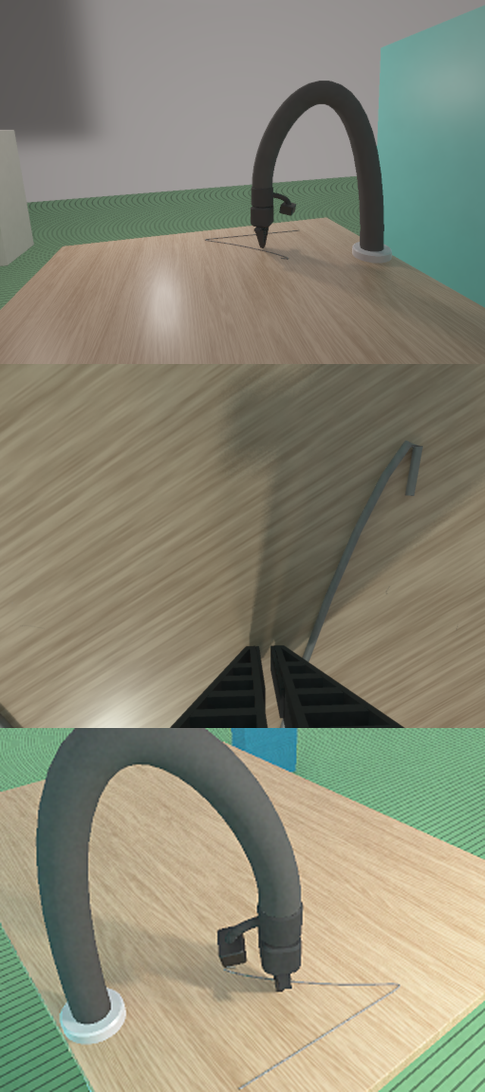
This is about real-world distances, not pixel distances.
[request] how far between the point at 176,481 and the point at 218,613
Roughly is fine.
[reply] About 52 mm apart.
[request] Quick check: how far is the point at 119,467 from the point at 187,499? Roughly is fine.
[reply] They're about 25 mm apart.
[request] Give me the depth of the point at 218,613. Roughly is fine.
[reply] About 105 mm from the camera.
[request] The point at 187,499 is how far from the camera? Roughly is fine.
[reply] Close to 96 mm.
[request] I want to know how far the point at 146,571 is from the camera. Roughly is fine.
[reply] Maybe 100 mm.
